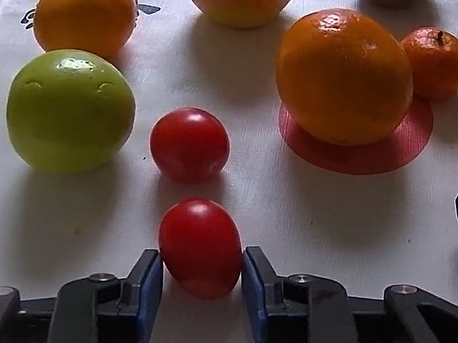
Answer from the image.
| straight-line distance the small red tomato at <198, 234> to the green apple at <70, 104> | 3.0 inches |
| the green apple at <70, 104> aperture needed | 2.2 inches |
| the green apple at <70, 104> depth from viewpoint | 7.1 inches |
